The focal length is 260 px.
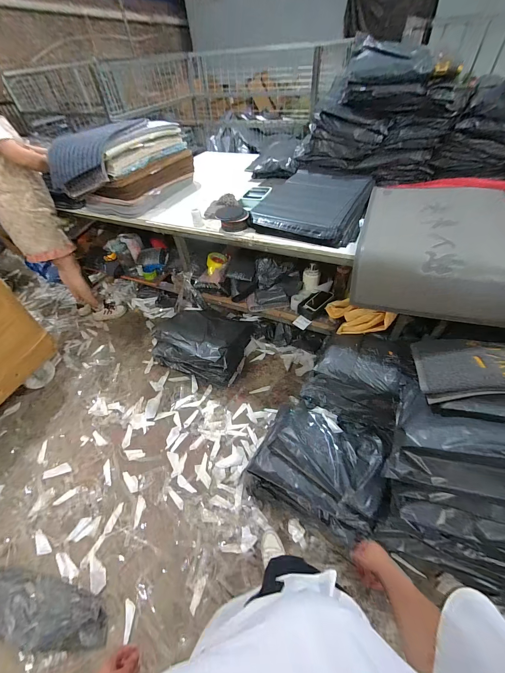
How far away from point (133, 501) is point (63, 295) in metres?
1.755

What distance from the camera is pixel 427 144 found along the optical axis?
1.201 m

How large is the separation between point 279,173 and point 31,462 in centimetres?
201.8

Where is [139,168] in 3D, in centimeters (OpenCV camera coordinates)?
(-57.4, -85.0, 133.6)

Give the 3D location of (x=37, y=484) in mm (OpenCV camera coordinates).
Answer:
(-1015, 700, 1244)

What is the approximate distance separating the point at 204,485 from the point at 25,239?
158.5cm

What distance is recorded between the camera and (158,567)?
1.033 meters

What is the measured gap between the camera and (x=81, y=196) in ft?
4.588

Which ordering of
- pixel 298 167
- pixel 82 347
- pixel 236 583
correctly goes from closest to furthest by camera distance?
pixel 236 583, pixel 298 167, pixel 82 347

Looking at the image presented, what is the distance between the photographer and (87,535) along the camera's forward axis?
43.92 inches

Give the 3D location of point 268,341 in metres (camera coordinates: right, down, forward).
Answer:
(0.101, 0.029, 1.682)

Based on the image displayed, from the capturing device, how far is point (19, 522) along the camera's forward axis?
1.146 metres

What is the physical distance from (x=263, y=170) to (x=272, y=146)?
1.520 feet

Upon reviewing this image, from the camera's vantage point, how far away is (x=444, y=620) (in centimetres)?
25.6

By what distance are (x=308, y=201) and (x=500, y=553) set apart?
140.4 centimetres

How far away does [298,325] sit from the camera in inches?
53.17

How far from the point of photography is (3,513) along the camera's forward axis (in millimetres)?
1165

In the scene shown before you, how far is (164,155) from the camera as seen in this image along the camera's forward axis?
55.22 inches

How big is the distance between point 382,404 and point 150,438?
1.137 m

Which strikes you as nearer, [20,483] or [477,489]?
[477,489]

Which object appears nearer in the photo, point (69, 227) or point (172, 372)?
point (172, 372)

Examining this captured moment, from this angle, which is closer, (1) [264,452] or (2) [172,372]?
(1) [264,452]

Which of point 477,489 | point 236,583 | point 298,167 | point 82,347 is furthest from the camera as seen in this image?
point 82,347
